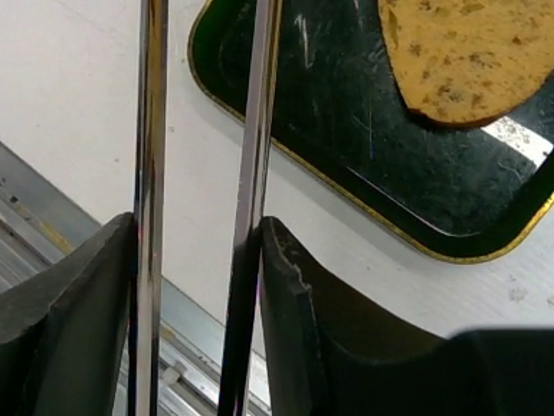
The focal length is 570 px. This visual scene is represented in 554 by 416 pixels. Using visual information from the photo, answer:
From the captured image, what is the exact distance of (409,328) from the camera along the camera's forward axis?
0.267 ft

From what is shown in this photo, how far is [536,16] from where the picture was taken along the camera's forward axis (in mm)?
237

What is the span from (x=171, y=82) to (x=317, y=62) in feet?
0.27

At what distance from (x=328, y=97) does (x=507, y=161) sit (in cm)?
8.7

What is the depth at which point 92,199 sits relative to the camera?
321mm

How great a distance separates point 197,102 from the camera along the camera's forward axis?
304 millimetres

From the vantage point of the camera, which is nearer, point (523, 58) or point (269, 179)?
point (523, 58)

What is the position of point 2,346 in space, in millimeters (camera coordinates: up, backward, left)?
(-15, -61, 31)

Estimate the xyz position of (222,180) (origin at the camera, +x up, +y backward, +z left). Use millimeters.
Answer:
(15, -301, 30)

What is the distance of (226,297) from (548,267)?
15.4 centimetres

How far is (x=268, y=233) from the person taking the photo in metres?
0.13

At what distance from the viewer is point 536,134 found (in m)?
0.26

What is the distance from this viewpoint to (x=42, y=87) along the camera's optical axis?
1.075 feet

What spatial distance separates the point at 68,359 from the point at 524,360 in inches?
2.62

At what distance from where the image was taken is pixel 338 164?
0.28m

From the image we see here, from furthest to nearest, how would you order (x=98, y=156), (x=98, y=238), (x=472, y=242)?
(x=98, y=156) → (x=472, y=242) → (x=98, y=238)

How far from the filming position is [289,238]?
0.418ft

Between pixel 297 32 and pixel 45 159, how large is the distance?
16.8cm

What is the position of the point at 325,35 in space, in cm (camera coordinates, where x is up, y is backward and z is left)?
(8.7, -28.2, -2.4)

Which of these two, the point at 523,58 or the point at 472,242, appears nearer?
the point at 523,58

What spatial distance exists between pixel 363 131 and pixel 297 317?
207 mm

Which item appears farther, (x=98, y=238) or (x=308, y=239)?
(x=308, y=239)

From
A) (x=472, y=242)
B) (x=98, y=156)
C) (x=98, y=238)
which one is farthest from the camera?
(x=98, y=156)
